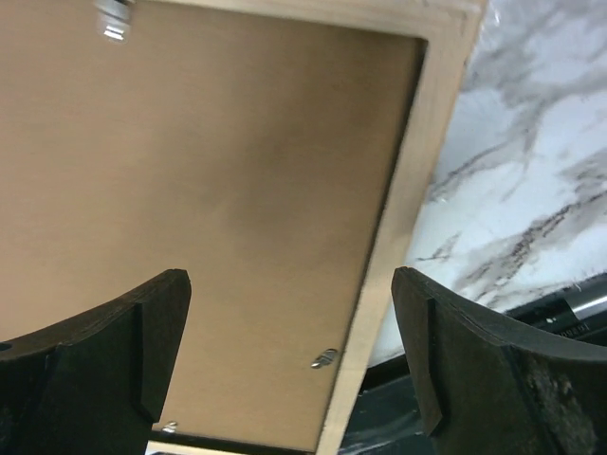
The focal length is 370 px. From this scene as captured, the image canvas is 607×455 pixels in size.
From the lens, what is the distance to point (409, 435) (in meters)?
0.291

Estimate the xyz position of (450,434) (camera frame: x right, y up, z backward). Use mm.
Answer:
(37, -52, -94)

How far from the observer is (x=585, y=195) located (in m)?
0.170

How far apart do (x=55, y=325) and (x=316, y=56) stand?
0.122 m

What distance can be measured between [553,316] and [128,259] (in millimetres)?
242

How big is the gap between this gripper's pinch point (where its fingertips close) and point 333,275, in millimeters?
50

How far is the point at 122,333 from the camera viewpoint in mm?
95

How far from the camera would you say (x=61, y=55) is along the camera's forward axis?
0.494ft

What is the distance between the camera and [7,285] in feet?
0.734

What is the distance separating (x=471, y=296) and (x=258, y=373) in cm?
14.5

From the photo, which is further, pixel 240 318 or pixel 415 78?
pixel 240 318

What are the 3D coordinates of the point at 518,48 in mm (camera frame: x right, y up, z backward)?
(80, 68, -139)

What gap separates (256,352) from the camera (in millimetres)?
237

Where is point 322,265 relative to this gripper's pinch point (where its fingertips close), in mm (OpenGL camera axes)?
(15, 1, -43)

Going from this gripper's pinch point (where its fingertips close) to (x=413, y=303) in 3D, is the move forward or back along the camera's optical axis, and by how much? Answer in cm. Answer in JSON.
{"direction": "back", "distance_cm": 2.4}

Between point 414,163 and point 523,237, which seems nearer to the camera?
point 414,163

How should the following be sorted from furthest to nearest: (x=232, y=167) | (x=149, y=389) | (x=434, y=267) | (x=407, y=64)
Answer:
1. (x=434, y=267)
2. (x=232, y=167)
3. (x=407, y=64)
4. (x=149, y=389)

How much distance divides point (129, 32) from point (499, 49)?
0.142 m

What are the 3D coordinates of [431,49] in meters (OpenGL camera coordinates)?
(0.044, 0.064, -0.131)

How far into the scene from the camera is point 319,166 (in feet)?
0.541

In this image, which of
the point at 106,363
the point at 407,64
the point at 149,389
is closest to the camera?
the point at 106,363

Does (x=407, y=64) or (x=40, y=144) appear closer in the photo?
(x=407, y=64)

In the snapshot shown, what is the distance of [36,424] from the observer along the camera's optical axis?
2.58 inches

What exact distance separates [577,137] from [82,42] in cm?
20.8

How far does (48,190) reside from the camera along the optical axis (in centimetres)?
18.3

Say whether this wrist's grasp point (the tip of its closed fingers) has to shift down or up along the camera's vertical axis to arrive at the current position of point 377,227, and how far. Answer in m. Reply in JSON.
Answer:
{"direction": "up", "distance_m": 0.021}

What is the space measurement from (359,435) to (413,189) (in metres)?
0.231
